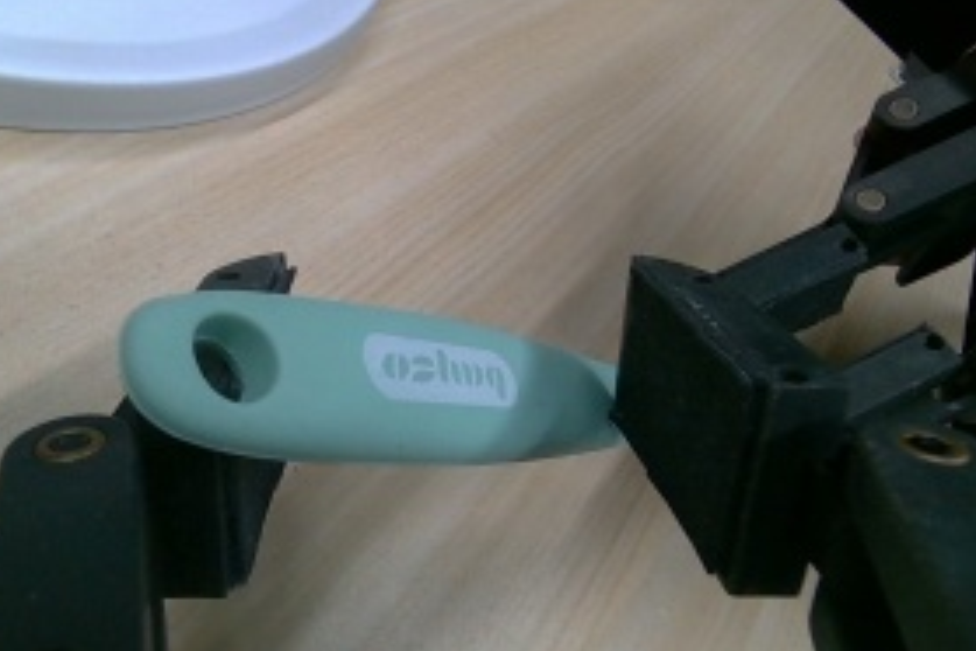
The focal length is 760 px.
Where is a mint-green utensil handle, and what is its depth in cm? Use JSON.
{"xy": [369, 376], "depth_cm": 8.0}
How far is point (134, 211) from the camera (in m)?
0.141
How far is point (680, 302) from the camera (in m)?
0.090
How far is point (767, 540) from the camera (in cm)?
7.9
